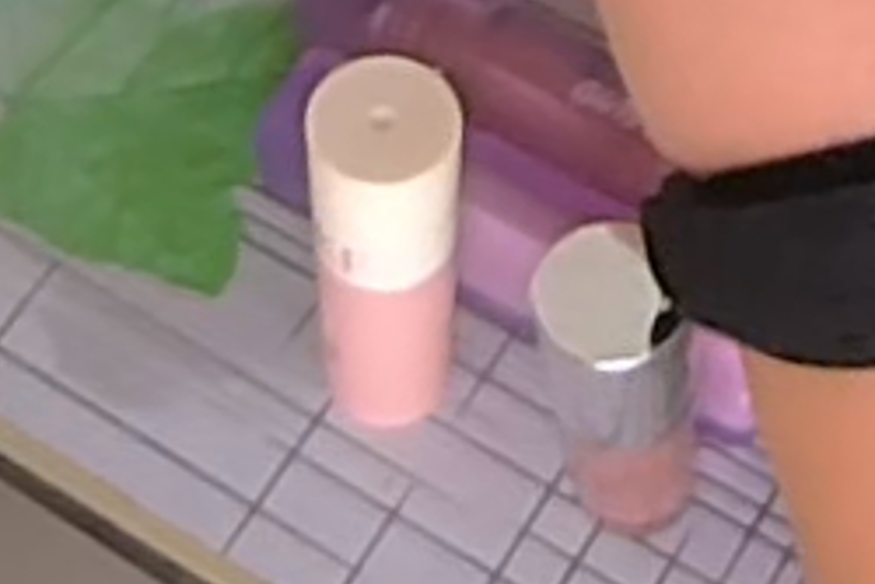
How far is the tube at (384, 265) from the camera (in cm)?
27.5
